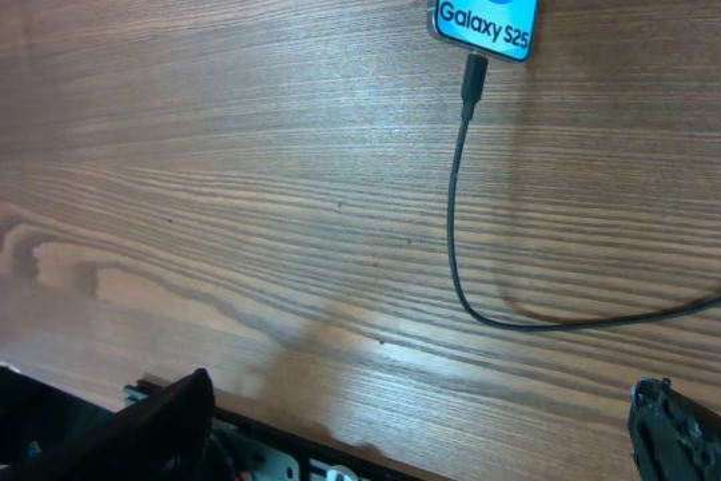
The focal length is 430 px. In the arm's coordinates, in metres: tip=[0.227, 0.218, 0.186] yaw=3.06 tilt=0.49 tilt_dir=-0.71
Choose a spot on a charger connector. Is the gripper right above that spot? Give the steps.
Charger connector: pixel (470, 78)
Going straight down, the gripper lands at: (548, 252)
Error right in the picture ≈ -0.049 m
Error up in the picture ≈ 0.106 m
Picture right, in the arm's axes = (cos(yaw), sin(yaw)) = (cos(3.06), sin(3.06)) = (-0.997, 0.082)
Picture up, in the arm's axes = (-sin(yaw), cos(yaw)) = (-0.082, -0.997)
Move = error right × picture right + error up × picture up = -0.049 × (-0.997, 0.082) + 0.106 × (-0.082, -0.997) = (0.040, -0.110) m
Goal = tip + move = (0.227, 0.218) + (0.040, -0.110) = (0.267, 0.108) m
Length of the move = √(0.040² + (-0.110)²) = 0.117 m
Lined up (within 0.02 m)? 0.117 ≥ 0.02, so no
